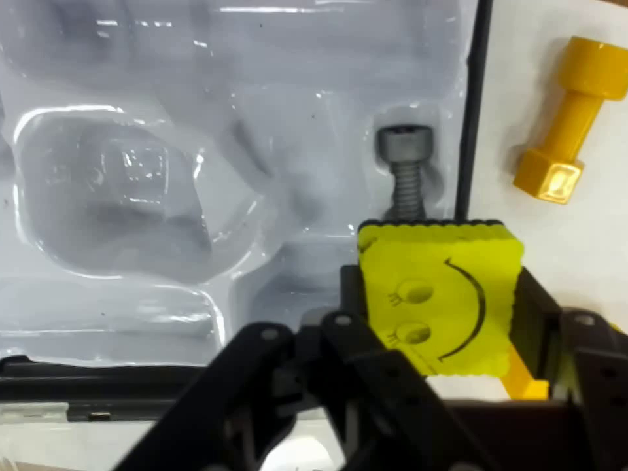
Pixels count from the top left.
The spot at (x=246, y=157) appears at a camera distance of 8 inches.
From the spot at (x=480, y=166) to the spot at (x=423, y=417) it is 7 inches.
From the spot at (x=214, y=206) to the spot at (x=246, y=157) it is 1 inch.
